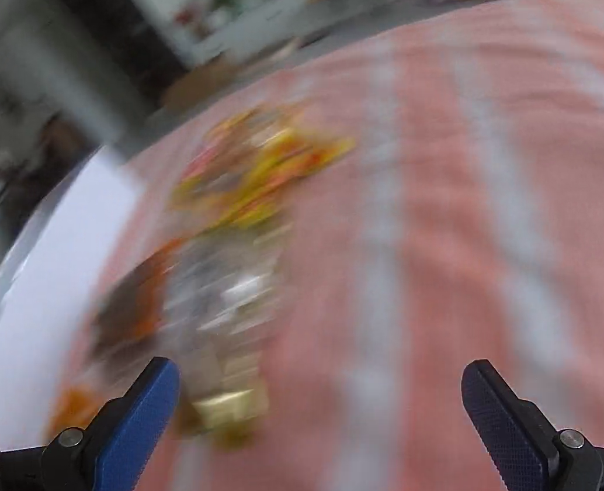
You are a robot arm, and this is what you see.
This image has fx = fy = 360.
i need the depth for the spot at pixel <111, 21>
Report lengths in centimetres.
Estimated at 293.1cm.

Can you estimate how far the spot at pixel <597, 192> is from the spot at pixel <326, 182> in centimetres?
About 19.9cm.

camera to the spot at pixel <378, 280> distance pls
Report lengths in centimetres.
Roughly 20.2cm from the viewpoint.

